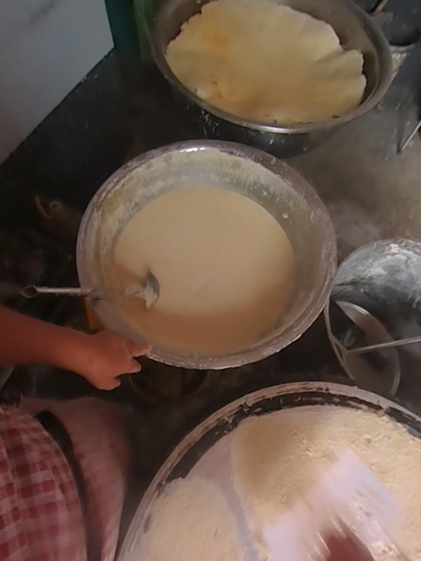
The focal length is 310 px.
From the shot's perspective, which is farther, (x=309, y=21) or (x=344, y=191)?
(x=344, y=191)

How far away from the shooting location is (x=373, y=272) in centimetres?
109.1

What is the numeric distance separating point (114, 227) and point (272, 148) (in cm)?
48.1

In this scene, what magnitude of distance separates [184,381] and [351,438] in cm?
55.2

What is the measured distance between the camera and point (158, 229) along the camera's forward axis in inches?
36.15

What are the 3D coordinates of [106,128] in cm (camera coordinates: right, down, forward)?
(-45.3, -66.6, 135.6)

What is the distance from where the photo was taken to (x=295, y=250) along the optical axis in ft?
2.544

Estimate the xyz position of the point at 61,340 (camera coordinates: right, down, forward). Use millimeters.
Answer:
(-193, 77, 401)

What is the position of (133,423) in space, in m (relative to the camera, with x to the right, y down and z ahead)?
(-0.270, 0.506, 1.093)

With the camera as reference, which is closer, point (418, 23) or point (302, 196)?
point (302, 196)

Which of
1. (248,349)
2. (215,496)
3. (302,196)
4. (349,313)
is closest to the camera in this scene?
(215,496)

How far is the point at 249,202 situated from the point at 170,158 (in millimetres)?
246

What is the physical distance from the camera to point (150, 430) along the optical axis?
3.518ft

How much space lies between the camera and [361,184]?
160.0 centimetres

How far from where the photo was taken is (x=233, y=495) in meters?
0.462

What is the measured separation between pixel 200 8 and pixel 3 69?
720mm

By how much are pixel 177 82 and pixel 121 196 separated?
0.333 m

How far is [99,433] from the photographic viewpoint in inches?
19.70

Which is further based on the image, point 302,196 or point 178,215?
point 178,215

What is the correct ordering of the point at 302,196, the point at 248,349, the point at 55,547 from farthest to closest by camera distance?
the point at 302,196
the point at 248,349
the point at 55,547

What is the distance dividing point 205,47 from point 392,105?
1.514m

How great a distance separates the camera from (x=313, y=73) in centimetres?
95.3

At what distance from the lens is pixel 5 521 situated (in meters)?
0.208
